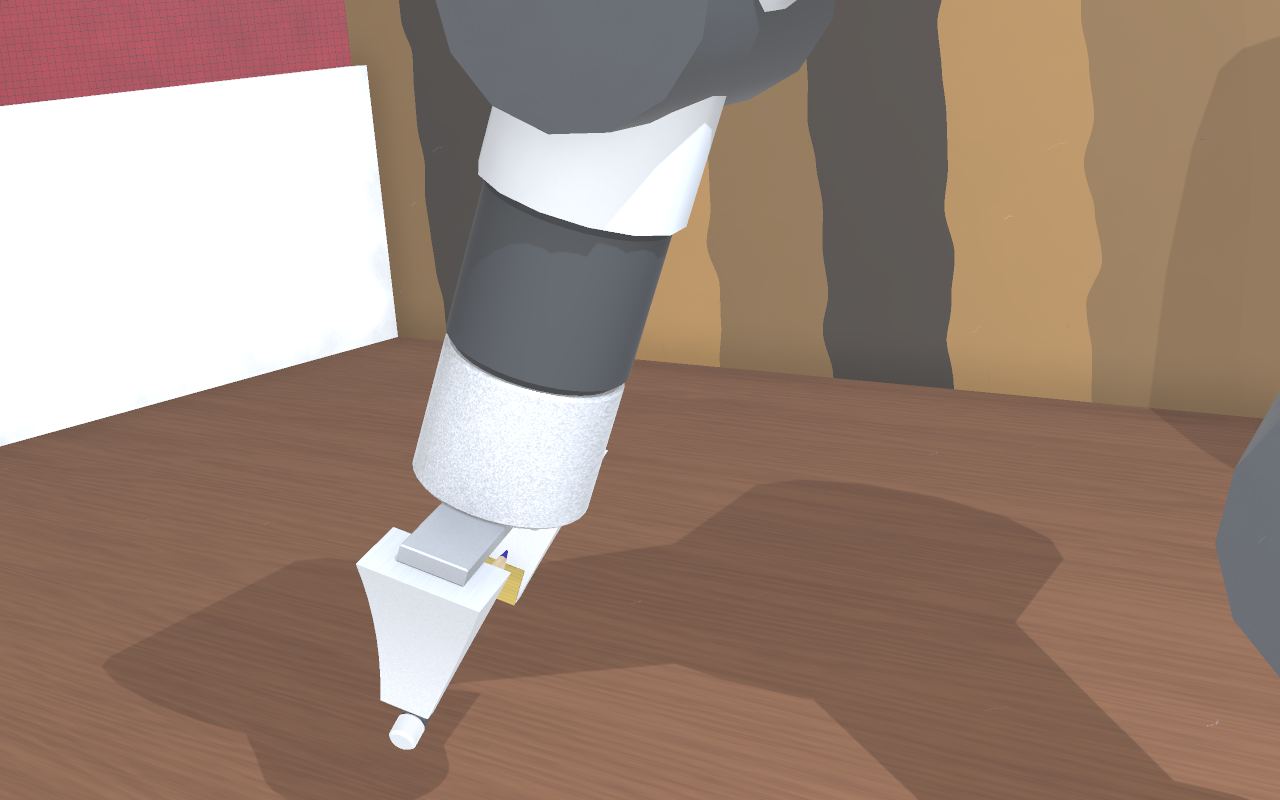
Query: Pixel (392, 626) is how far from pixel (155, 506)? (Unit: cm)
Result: My estimate is 64.9 cm.
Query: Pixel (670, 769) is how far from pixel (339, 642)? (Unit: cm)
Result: My estimate is 23.5 cm.
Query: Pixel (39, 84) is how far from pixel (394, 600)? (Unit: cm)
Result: My estimate is 191.4 cm.
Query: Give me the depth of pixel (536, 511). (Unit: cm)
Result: Close to 53.8 cm.
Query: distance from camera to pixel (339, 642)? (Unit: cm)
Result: Looks like 85.7 cm.
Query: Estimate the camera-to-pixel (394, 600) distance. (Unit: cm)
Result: 51.3 cm from the camera.
